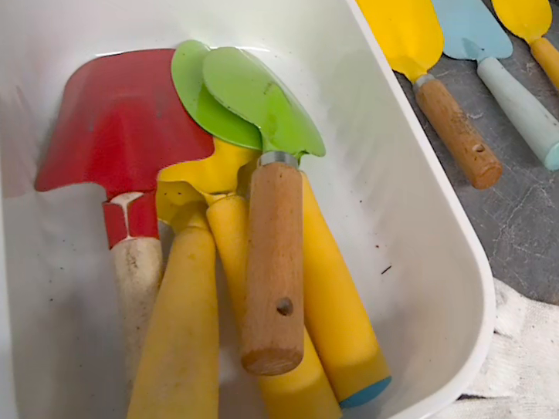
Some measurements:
Out of point (8, 11) and point (465, 381), closest to the camera is point (465, 381).
The vector from point (270, 341) to the red shovel @ (123, 125) has a length of 12 centimetres.
Relative to the camera, the red shovel @ (123, 125) sits at a depth of 26 centimetres.
